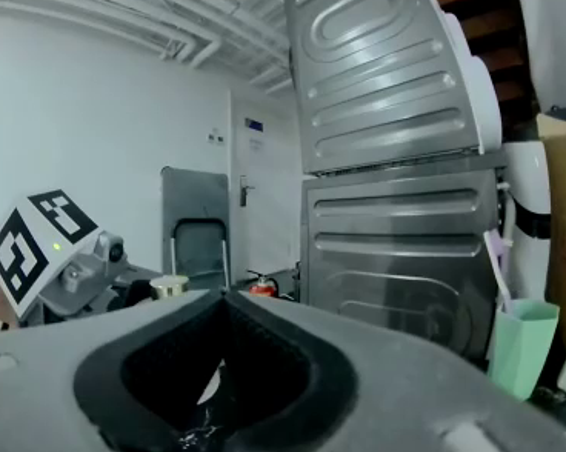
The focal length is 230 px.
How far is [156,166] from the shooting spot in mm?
1673

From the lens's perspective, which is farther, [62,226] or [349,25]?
[349,25]

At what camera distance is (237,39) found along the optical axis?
5.882 feet

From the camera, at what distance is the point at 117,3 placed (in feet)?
3.014

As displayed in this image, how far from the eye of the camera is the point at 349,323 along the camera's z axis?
0.084m

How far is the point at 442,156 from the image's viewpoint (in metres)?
0.487

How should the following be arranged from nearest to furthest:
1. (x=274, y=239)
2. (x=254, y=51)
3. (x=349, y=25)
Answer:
(x=349, y=25)
(x=254, y=51)
(x=274, y=239)

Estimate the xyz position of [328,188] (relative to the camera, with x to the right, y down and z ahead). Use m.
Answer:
(0.132, -0.105, 0.675)

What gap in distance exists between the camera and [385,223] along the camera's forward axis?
58.6cm

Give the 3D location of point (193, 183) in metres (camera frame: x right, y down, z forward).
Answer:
(-0.723, -0.329, 1.757)

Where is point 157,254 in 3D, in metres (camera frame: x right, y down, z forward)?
(-1.014, 0.273, 1.758)

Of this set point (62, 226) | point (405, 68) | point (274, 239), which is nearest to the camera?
point (62, 226)

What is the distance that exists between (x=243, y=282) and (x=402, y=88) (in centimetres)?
237.9

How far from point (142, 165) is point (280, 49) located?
174.3 centimetres

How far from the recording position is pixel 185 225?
1717 millimetres

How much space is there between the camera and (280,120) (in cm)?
290.7

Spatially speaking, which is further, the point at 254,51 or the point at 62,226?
the point at 254,51

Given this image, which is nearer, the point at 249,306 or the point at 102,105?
the point at 249,306

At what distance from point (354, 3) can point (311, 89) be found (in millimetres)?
318

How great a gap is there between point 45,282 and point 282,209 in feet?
9.550

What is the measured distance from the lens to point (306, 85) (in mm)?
677

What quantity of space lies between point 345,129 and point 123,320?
67.3 centimetres

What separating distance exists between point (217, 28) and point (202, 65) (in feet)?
1.500
